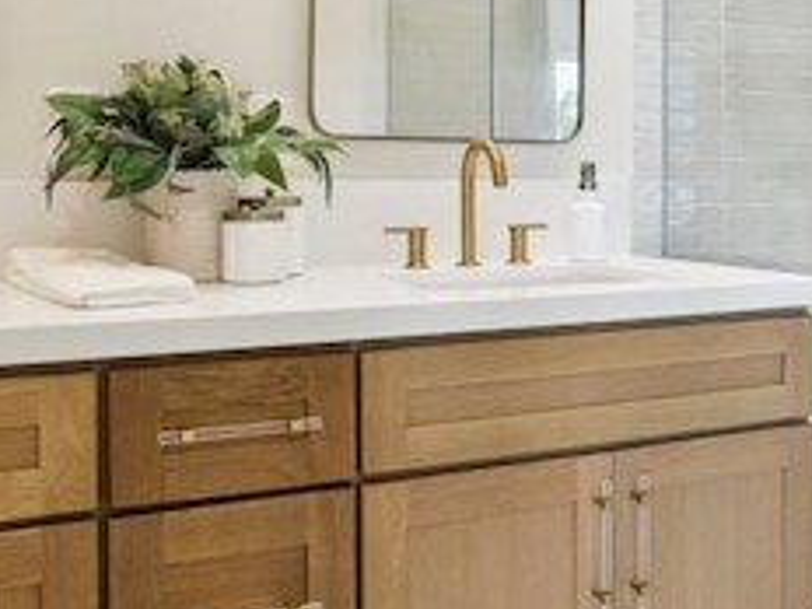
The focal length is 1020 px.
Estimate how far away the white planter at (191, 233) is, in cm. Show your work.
Opposite edges: (196, 170), (196, 282)
Real size: about 18.0 cm
Size in pixels = 282 - 170 = 112 px
Depth = focal length * real size / size in pixels = 1020 * 18.0 / 112 = 163.9 cm
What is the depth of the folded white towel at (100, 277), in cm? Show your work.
Opposite edges: (6, 277), (192, 278)
Real size: about 24.6 cm
Size in pixels = sqrt((192 - 6)^2 + (278 - 277)^2) = 186 px
Depth = focal length * real size / size in pixels = 1020 * 24.6 / 186 = 134.9 cm
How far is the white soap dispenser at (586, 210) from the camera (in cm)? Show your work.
Opposite edges: (586, 159), (586, 260)
Real size: about 19.6 cm
Size in pixels = 260 - 159 = 101 px
Depth = focal length * real size / size in pixels = 1020 * 19.6 / 101 = 197.9 cm
